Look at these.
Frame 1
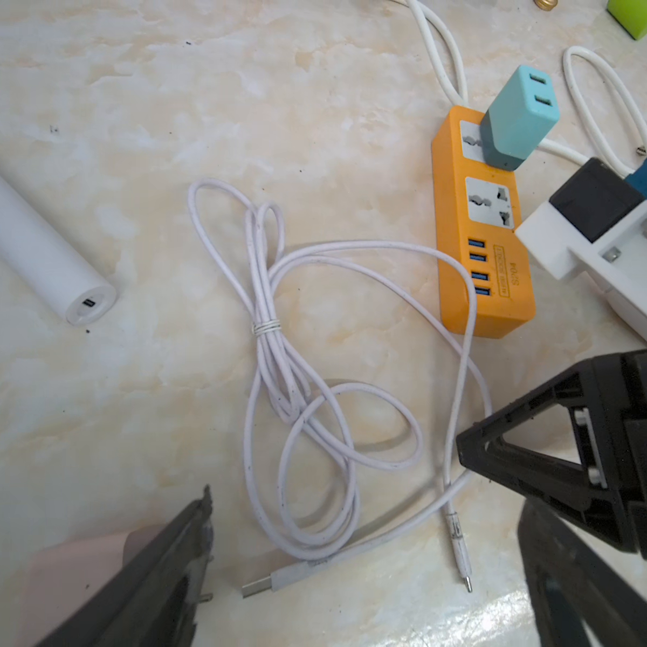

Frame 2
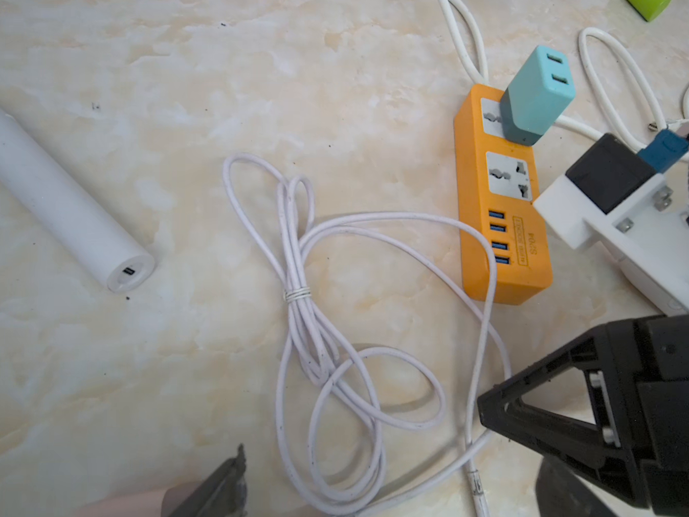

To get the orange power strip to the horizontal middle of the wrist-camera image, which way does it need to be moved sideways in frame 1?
Left.
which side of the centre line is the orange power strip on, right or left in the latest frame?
Right.
